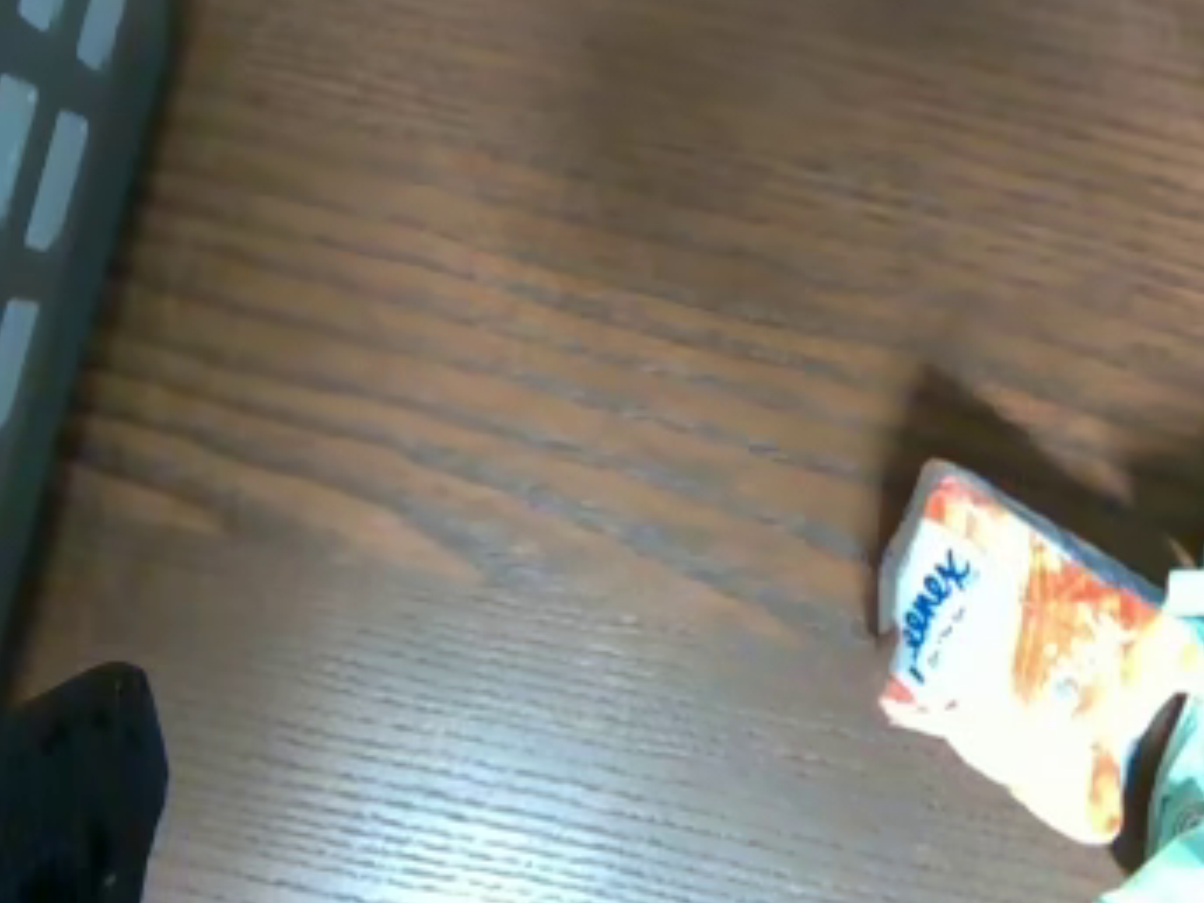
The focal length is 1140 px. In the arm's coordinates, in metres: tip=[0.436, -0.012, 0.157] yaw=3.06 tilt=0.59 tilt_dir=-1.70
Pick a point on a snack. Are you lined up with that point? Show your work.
Snack: at (1037, 666)
Going straight down, the gripper lands at: (671, 570)
Error right in the picture ~ 0.069 m
Error up in the picture ~ -0.013 m
Picture right, in the arm's axes = (cos(yaw), sin(yaw)) = (cos(3.06), sin(3.06)) = (-0.997, 0.082)
Picture up, in the arm's axes = (-sin(yaw), cos(yaw)) = (-0.082, -0.997)
Move = error right * picture right + error up * picture up = 0.069 * (-0.997, 0.082) + (-0.013) * (-0.082, -0.997) = (-0.068, 0.019) m
Goal = tip + move = (0.436, -0.012) + (-0.068, 0.019) = (0.368, 0.007) m
Distance to move = sqrt((-0.068)**2 + 0.019**2) = 0.071 m
Lined up (within 0.02 m)? 0.071 >= 0.02, so no
